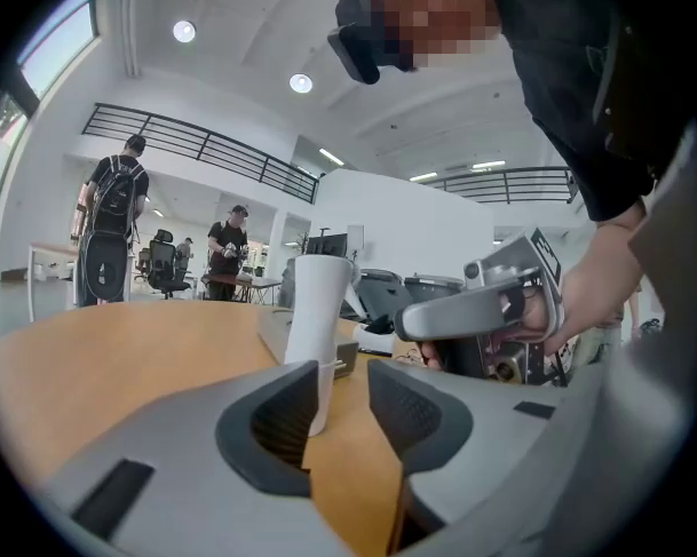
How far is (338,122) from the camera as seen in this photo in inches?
222.99

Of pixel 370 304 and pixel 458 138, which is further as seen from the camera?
pixel 458 138

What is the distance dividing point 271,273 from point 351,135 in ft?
22.374

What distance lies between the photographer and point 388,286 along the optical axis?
1433 millimetres

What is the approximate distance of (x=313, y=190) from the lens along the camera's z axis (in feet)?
19.673

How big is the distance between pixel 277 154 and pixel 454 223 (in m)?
5.864

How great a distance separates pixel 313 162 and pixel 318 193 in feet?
9.843

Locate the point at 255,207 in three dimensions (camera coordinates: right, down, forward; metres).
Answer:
(-3.070, -2.348, 5.008)

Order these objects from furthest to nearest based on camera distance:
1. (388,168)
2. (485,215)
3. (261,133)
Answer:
(388,168), (261,133), (485,215)

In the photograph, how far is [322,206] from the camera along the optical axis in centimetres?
549.9

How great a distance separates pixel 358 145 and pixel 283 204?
4.728m

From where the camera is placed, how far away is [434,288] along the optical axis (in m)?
1.828

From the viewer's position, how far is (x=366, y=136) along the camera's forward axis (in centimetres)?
621.5

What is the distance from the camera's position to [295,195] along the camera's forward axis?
566.6cm

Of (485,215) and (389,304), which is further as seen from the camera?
(485,215)

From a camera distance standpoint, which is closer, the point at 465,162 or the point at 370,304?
the point at 370,304

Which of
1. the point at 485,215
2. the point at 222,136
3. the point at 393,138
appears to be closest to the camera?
the point at 485,215

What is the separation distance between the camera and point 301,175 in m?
5.571

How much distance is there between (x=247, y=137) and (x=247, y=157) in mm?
755

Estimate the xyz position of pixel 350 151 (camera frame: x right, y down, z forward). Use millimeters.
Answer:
(139, -5618, 6529)

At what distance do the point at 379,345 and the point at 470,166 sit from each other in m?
9.698

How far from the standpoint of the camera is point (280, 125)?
458.7cm

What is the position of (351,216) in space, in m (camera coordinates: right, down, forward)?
(0.099, -1.680, 4.493)
